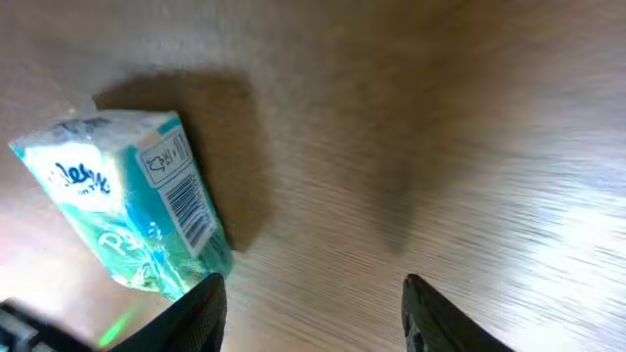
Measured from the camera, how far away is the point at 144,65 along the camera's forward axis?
0.331 ft

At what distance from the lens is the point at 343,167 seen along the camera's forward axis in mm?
93

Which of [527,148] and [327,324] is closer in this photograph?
[527,148]

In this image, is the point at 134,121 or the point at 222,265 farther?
the point at 222,265

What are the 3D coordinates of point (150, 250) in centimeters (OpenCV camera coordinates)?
(-5.3, 2.5, 10.4)

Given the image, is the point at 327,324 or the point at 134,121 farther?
the point at 327,324

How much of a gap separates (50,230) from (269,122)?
22.7 centimetres

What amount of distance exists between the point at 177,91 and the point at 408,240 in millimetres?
87

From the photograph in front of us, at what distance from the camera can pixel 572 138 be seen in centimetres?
6.5

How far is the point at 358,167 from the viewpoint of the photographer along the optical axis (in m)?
0.091

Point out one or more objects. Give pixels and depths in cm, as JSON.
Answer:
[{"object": "barcode", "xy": [192, 216], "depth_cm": 11.4}]

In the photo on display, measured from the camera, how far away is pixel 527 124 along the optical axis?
0.220 ft

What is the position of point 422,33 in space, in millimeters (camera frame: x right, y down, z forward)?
(23, -29, 65)

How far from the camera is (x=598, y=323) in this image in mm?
89

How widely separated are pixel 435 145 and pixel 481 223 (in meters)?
0.027

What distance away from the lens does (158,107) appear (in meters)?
0.109

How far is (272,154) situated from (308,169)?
1.3 centimetres

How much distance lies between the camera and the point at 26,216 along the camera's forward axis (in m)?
0.231
